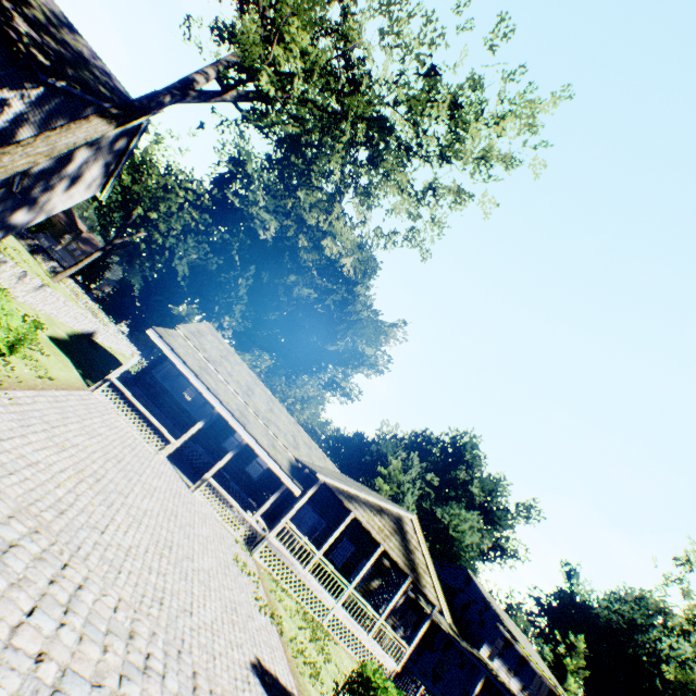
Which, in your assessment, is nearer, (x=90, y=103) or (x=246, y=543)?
(x=246, y=543)

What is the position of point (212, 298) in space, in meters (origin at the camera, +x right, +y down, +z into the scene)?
(-18.19, -6.65, 46.75)

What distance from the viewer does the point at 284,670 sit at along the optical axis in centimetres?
897

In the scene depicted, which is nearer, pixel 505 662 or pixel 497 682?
pixel 497 682

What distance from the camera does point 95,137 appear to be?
33.0 ft

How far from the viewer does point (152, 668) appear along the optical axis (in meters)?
5.04

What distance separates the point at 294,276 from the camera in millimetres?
47406

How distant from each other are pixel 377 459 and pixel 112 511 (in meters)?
46.6

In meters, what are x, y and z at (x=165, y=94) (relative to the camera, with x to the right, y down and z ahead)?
(-5.70, -7.94, 10.88)

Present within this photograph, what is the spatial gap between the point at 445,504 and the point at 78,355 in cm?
4906

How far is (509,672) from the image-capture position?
2948 cm

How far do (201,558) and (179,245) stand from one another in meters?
35.3

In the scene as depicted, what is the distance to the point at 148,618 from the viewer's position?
5910 millimetres

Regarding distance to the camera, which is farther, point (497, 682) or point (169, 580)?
point (497, 682)

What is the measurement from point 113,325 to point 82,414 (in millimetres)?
35040

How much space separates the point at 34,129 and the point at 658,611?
53.1 metres

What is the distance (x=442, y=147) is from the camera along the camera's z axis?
10891 mm

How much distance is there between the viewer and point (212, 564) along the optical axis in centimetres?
1055

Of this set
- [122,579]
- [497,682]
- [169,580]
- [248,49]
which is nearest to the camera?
[122,579]

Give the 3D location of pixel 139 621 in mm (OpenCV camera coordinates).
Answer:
(-3387, 4449, 5660)

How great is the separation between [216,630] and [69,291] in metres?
44.3

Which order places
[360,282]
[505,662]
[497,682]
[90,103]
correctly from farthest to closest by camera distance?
[360,282] → [505,662] → [497,682] → [90,103]

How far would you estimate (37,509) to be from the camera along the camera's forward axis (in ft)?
18.7
